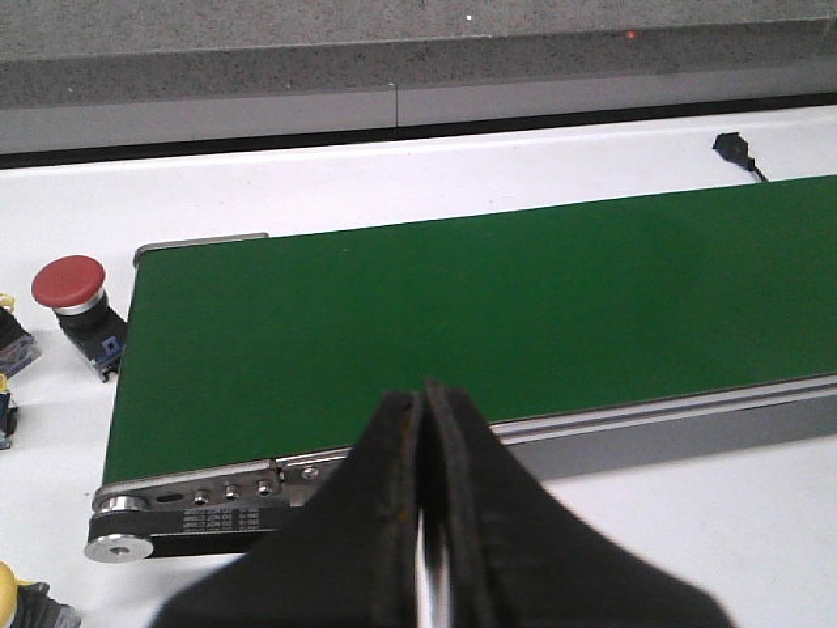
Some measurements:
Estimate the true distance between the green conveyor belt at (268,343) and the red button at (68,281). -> About 4.8 inches
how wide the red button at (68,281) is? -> About 1.5 inches
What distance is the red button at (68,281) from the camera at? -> About 14.3 inches
